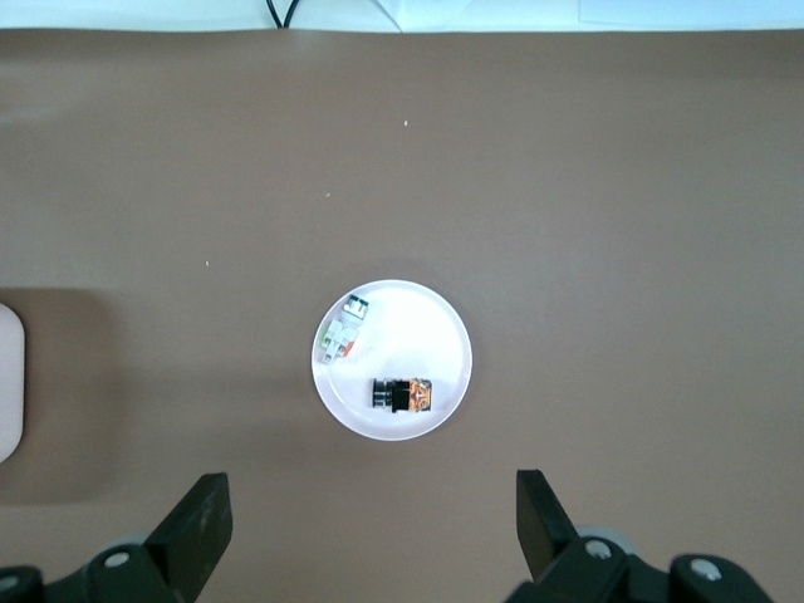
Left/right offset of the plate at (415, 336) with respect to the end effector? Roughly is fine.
Right: 3 cm.
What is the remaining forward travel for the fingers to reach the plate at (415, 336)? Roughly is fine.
41 cm.
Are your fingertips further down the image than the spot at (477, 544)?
No.
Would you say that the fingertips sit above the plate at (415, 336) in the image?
No.
